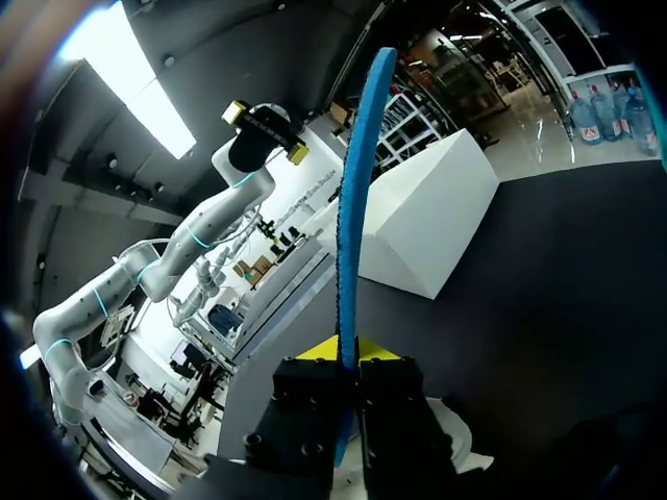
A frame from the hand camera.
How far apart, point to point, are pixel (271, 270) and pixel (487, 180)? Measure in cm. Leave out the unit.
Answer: 423.7
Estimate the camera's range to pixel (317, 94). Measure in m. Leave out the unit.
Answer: 3.563
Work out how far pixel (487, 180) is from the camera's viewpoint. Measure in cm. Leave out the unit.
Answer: 35.1
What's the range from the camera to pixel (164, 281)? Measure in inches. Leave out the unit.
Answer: 16.4
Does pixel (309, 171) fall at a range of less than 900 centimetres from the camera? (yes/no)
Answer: yes
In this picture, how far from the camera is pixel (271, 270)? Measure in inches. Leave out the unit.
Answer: 163.6
